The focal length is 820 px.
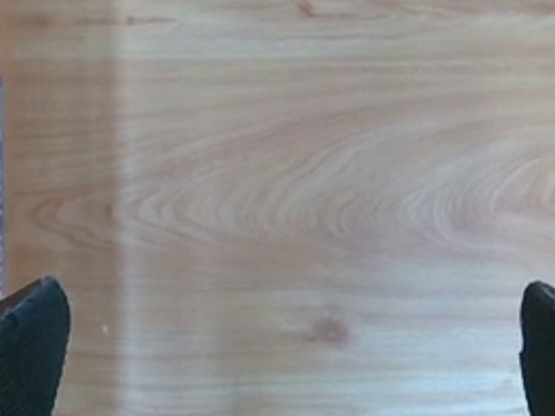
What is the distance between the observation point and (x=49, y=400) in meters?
0.142

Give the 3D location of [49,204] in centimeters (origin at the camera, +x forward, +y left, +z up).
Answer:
(34.4, 9.5, 0.1)

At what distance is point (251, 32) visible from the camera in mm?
357

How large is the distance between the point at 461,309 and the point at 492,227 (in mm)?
39

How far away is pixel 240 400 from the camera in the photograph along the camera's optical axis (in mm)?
349

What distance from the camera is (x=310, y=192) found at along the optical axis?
356mm

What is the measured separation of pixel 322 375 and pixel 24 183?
0.491 ft

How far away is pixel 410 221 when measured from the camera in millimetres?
360

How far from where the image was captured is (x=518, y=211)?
365 millimetres

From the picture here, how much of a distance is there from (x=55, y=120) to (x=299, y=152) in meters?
0.104

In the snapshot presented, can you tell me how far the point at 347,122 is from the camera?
0.359 m

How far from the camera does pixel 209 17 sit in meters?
0.355

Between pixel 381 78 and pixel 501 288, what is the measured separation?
107mm

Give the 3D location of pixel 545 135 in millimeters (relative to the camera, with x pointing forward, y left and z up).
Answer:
(368, -122, 33)

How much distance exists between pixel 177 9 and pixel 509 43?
5.89 inches

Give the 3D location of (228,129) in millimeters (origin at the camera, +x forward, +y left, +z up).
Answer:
(353, 21, 34)

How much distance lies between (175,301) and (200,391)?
0.039 meters

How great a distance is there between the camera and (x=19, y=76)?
347 millimetres
